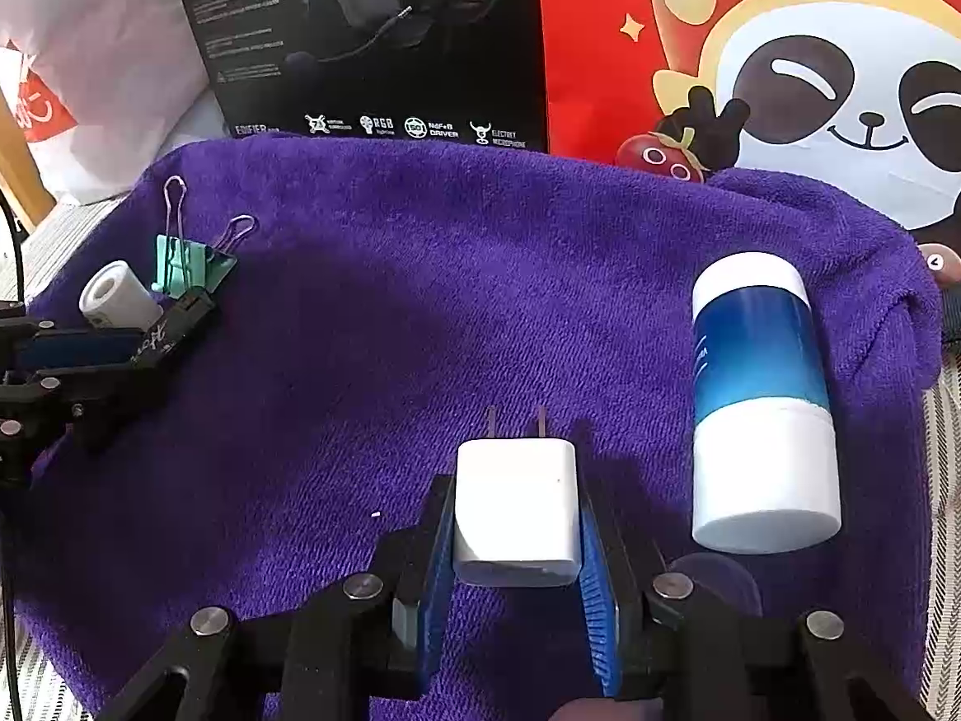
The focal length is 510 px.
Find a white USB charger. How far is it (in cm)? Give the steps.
Location: (518, 493)
Endpoints: (517, 437), (517, 586)
Apparent size = 586 - 437 = 149 px
Physical size ≈ 3.3 cm
Distance from the camera = focal length · physical size / apparent size = 510 · 3.3 / 149 = 11.3 cm
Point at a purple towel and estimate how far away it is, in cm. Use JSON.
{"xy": [404, 289], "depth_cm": 17.5}
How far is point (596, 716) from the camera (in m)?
0.083
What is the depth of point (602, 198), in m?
0.157
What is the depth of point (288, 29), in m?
0.189
